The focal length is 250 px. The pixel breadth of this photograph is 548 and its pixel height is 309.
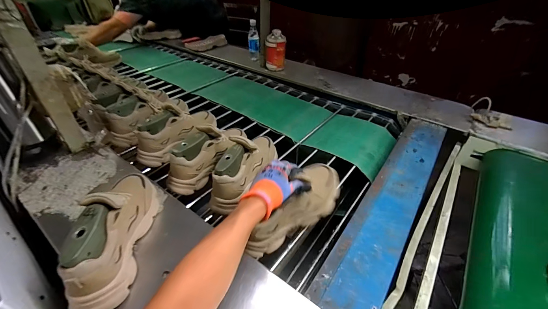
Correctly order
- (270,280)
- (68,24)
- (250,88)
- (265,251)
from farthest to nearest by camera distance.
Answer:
1. (68,24)
2. (250,88)
3. (265,251)
4. (270,280)

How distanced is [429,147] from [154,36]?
6.068 ft

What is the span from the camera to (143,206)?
1.794ft

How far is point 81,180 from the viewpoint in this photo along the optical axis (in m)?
0.688

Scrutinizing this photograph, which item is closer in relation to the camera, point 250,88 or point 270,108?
point 270,108

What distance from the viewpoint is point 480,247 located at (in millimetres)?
611

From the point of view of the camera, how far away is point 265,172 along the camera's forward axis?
477 millimetres

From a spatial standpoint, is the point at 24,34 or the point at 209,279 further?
the point at 24,34

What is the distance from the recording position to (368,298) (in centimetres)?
46.8

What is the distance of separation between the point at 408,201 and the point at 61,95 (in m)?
0.972

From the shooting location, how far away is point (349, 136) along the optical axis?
93.3cm

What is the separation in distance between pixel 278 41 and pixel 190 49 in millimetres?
694

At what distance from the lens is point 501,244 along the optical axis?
598 mm

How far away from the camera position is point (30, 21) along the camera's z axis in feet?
5.868

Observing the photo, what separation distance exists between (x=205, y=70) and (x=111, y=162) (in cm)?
83.6

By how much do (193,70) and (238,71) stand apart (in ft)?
0.818

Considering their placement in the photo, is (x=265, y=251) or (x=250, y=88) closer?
(x=265, y=251)

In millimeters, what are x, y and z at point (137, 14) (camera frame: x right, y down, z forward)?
(-849, -871, 1543)

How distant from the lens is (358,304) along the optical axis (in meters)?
0.460

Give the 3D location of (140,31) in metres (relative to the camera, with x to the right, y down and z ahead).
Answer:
(-0.932, -0.861, 1.734)

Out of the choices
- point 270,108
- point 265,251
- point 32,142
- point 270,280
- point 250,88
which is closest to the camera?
point 270,280

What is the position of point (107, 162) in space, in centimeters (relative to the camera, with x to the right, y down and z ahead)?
(-50.0, 2.5, 74.3)

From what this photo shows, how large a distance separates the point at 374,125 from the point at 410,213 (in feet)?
1.516
